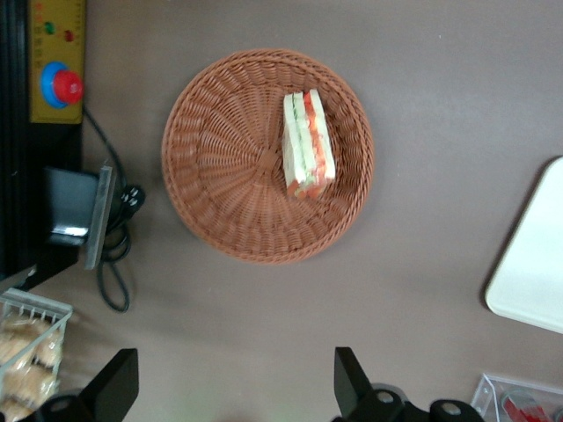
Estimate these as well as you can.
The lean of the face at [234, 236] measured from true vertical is 45 degrees.
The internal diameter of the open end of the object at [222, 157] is 274 millimeters.
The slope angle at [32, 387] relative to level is 5 degrees.
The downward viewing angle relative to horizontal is 77 degrees.
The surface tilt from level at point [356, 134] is 61 degrees.
